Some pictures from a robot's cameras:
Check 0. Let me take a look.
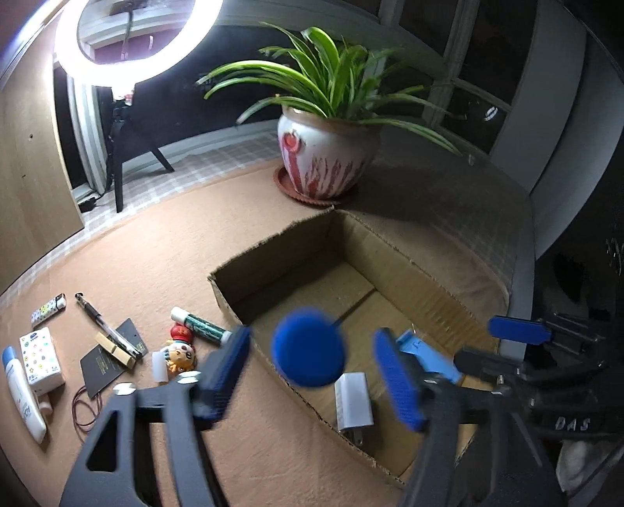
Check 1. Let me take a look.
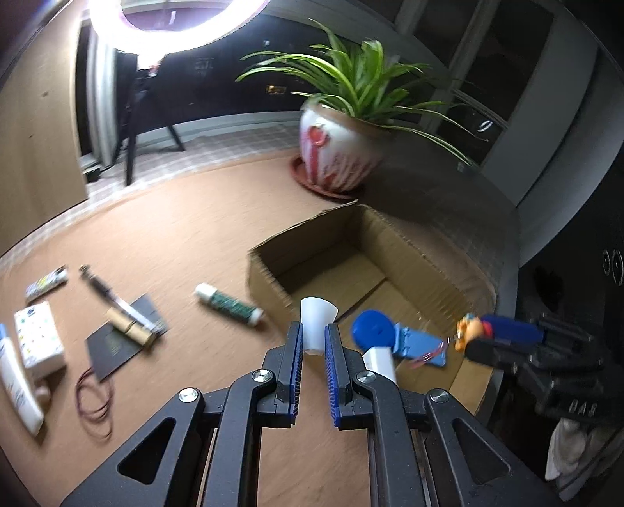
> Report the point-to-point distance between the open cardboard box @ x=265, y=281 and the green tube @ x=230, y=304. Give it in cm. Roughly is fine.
Roughly 5 centimetres.
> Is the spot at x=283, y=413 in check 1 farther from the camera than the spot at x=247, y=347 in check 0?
No.
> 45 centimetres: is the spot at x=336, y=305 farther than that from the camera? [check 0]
No.
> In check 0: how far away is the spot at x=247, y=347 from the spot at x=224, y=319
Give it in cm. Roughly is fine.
Roughly 15 centimetres.
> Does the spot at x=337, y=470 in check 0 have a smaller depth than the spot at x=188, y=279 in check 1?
Yes.
